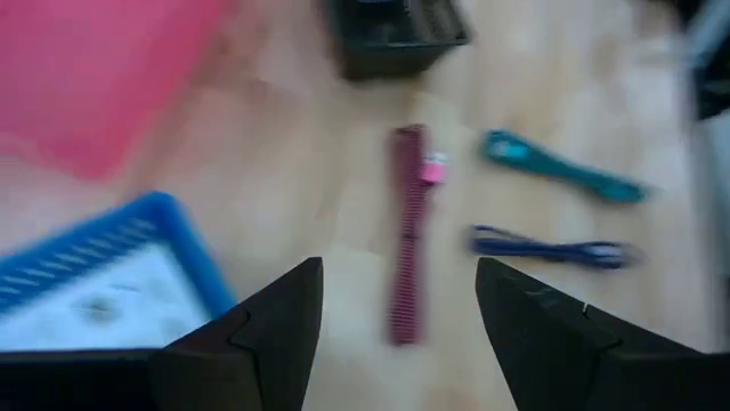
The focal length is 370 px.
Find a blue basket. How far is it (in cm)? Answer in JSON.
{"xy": [148, 222], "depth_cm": 19.3}
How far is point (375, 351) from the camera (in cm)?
24.3
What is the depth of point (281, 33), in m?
0.309
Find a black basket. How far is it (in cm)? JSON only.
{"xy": [394, 34], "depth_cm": 33.7}
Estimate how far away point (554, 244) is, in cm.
29.7
